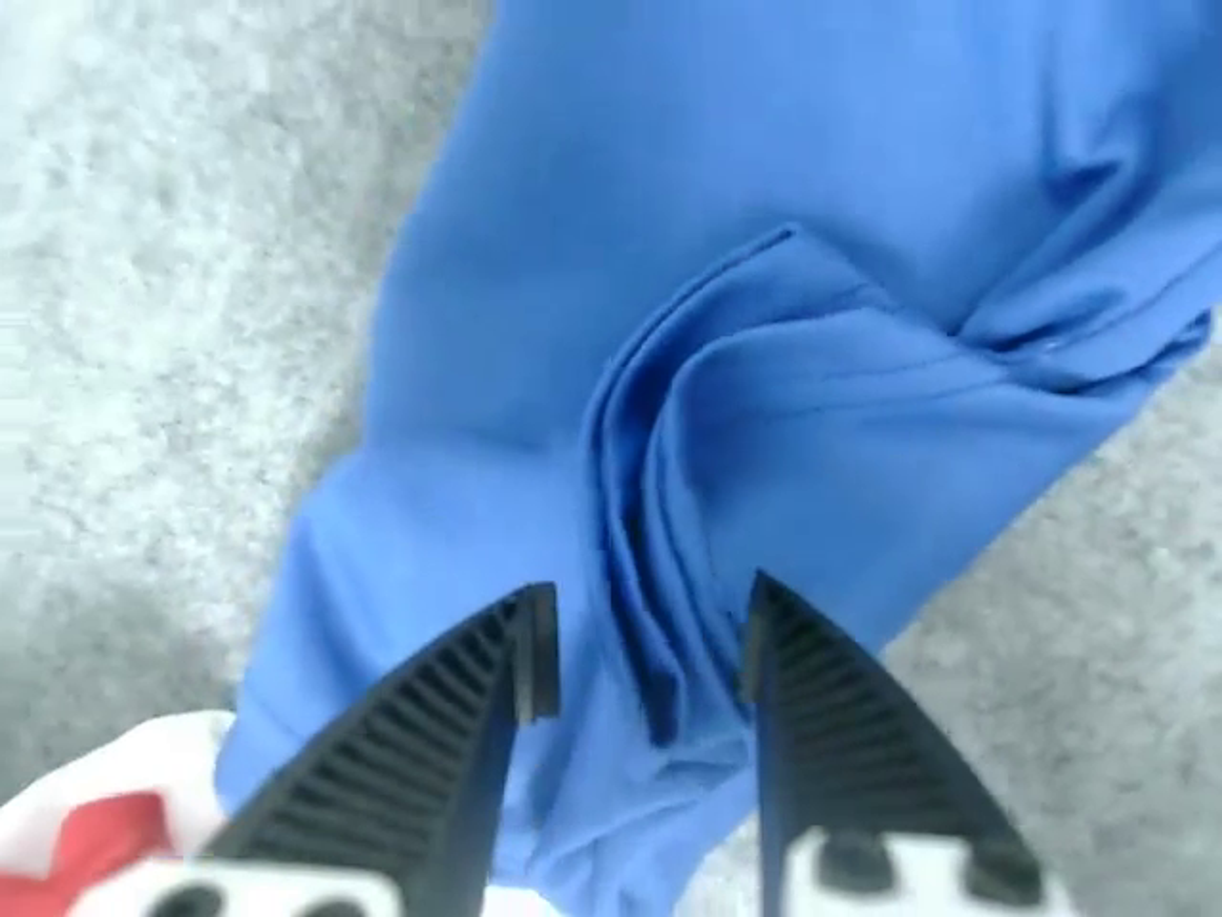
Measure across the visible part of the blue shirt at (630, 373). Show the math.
Real size ≈ 12.6 cm
Edges: (380, 288), (1024, 507)
Size in pixels = √((1024 − 380)² + (507 − 288)²) = 680 px
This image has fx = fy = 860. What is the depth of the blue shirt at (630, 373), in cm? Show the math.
Depth = focal length × real size / size in pixels = 860 × 12.6 / 680 = 15.9 cm
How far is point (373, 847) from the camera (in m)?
0.082
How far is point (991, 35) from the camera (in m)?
0.150
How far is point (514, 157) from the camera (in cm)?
16.3
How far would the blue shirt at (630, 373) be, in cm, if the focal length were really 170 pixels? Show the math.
Depth = focal length × real size / size in pixels = 170 × 12.6 / 680 = 3.1 cm
